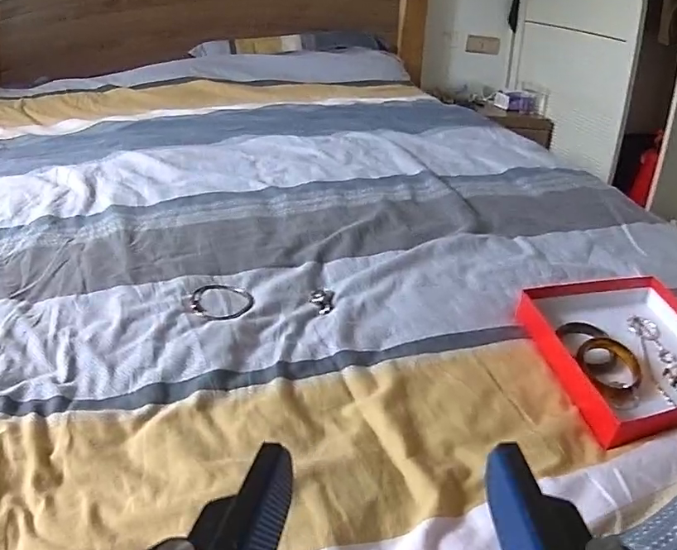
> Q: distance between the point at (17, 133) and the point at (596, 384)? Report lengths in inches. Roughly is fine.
61 inches
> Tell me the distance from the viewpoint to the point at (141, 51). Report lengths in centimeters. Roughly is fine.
173 centimeters
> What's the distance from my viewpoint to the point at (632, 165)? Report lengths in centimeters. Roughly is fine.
172 centimeters
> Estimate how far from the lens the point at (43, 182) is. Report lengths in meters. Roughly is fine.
0.93 meters
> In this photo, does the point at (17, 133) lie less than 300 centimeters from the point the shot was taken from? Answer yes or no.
yes
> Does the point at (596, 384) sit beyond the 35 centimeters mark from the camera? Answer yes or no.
yes
